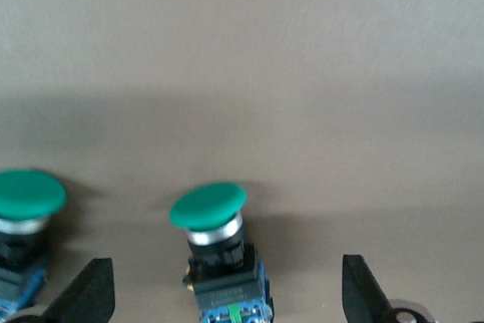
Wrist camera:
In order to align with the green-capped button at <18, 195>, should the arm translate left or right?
Left.
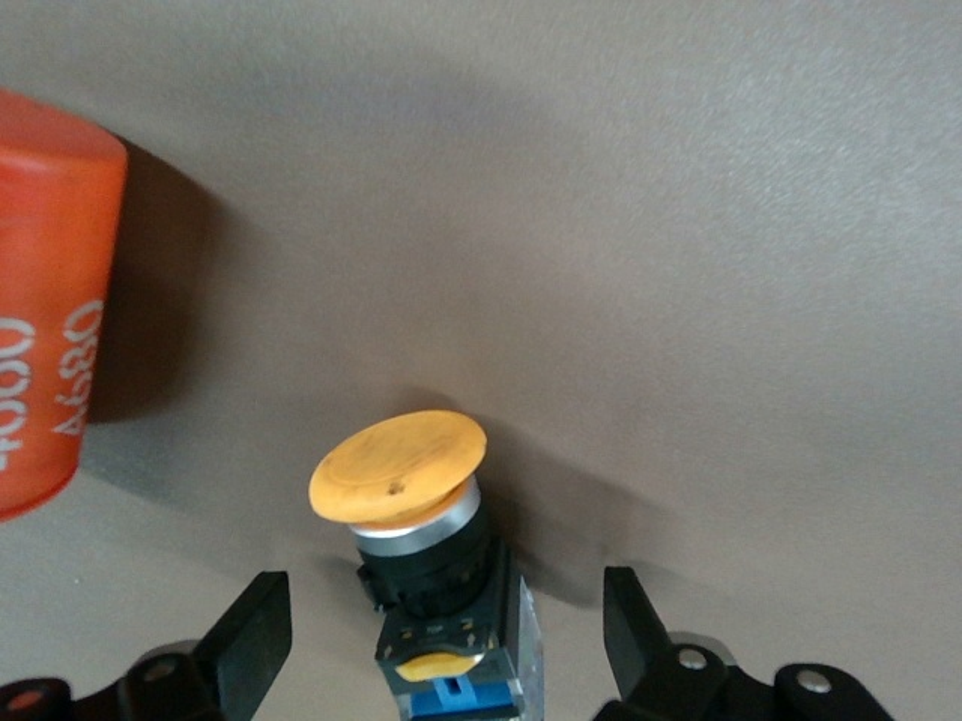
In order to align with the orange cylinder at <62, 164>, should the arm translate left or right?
Left.
